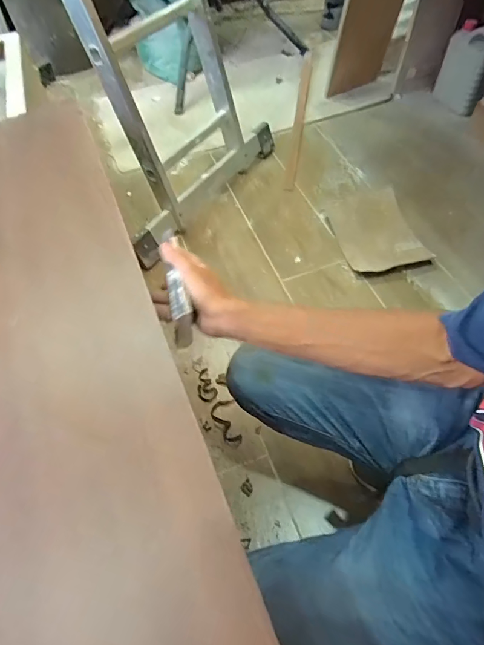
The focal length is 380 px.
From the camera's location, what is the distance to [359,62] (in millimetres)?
1362

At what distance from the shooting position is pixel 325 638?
423 millimetres

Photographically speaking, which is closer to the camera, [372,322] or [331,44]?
[372,322]

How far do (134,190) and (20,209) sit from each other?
812 millimetres

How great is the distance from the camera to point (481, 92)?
132.5 centimetres

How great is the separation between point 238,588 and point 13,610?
0.171 m

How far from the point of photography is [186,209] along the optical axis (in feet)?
3.757

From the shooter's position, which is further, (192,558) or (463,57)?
(463,57)

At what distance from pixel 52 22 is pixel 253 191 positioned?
121.3 cm

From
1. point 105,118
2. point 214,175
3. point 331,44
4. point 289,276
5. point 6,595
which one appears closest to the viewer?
point 6,595

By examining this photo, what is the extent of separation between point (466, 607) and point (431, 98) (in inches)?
60.38

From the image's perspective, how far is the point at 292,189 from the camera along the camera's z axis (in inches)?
49.14

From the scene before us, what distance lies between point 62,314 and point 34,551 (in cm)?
24.1

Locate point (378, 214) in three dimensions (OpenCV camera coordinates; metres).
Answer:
(0.390, -0.309, 1.088)

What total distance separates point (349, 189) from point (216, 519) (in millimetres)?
1102

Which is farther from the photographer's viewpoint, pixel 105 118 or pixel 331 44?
pixel 331 44

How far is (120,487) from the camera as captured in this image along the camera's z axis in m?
0.334

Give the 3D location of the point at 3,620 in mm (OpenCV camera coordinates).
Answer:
(-179, 224, 286)

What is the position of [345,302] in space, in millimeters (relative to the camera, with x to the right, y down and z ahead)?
(272, -52, 1004)

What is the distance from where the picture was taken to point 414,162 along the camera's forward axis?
132.3 cm

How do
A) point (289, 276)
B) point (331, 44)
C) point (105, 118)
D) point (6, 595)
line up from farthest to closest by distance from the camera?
point (331, 44), point (105, 118), point (289, 276), point (6, 595)

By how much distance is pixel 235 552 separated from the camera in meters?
0.315

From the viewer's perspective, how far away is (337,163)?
4.237 ft
